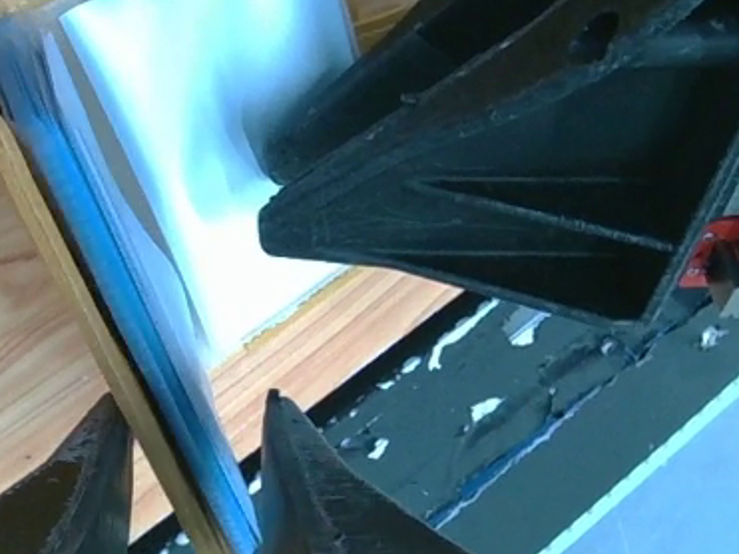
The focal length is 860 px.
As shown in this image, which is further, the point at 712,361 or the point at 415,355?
the point at 712,361

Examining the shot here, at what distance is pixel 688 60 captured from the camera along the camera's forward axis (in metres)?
0.136

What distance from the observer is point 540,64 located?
14.4 cm

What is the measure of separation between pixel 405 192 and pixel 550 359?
0.154 m

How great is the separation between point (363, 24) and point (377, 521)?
14.9cm

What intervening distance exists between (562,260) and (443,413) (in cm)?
11.0

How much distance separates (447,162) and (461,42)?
0.030 metres

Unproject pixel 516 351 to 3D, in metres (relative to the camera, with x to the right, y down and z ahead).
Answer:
(0.046, 0.025, 0.294)

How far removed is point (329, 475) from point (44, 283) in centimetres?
10.5

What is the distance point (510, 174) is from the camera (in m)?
0.167

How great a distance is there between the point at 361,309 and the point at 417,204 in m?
0.078

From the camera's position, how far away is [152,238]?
0.188m

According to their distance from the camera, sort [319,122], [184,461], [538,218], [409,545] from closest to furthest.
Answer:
1. [409,545]
2. [184,461]
3. [538,218]
4. [319,122]

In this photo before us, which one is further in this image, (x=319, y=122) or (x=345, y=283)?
(x=345, y=283)

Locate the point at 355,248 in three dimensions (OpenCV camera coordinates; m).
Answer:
(-0.004, -0.006, 0.183)

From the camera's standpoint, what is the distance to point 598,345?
0.320 meters

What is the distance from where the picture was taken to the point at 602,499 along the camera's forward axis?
0.352m

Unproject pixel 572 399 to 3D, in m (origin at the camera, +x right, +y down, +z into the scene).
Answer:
(0.069, 0.043, 0.320)

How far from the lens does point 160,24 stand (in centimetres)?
17.5

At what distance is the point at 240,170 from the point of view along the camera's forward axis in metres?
0.199

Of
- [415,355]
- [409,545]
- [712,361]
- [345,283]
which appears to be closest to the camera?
[409,545]

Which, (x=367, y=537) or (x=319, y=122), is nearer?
(x=367, y=537)

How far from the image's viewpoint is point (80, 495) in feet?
0.301
